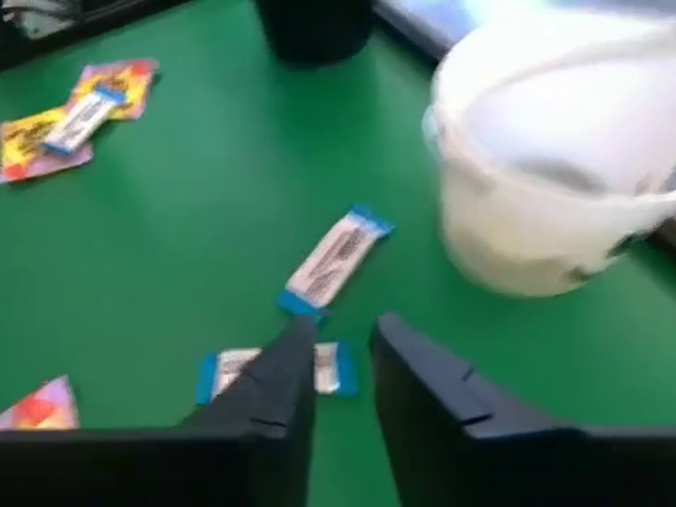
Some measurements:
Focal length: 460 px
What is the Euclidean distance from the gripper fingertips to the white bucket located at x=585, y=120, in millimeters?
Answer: about 275 millimeters
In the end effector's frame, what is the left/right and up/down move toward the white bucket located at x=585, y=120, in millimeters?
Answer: right 173 millimeters, then up 34 millimeters
